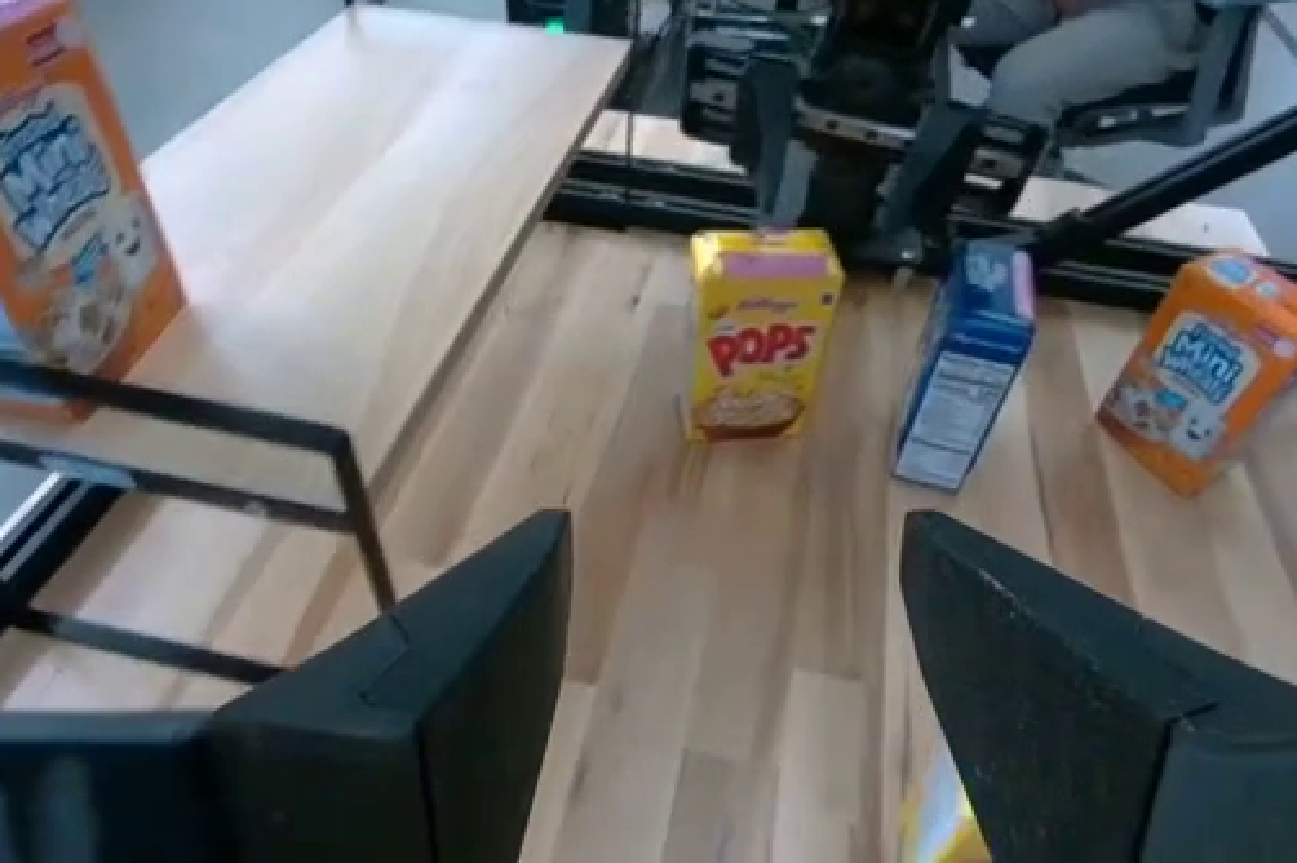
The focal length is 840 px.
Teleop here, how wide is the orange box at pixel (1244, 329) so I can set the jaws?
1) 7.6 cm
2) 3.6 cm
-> 1)
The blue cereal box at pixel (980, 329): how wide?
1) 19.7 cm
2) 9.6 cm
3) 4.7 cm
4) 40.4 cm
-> 3)
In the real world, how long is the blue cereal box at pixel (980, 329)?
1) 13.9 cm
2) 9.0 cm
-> 1)
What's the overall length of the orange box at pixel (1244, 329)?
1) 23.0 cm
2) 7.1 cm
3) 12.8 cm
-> 3)
